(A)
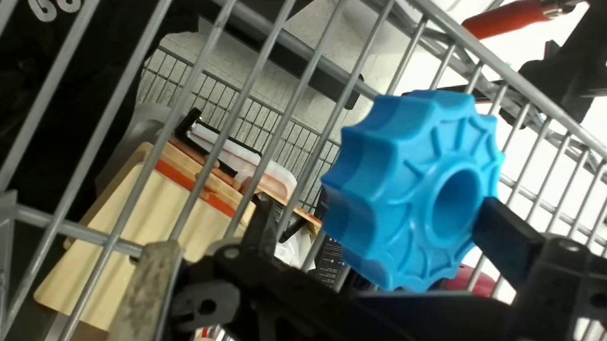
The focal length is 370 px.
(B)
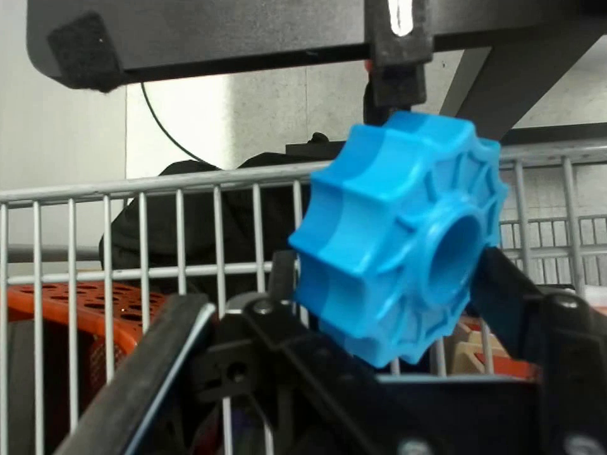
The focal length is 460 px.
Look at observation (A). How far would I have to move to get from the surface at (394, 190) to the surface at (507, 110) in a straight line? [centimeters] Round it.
13 cm
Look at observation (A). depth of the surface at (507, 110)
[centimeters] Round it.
22 cm
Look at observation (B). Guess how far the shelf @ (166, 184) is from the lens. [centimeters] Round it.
23 cm
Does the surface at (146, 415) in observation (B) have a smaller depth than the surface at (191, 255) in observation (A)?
Yes
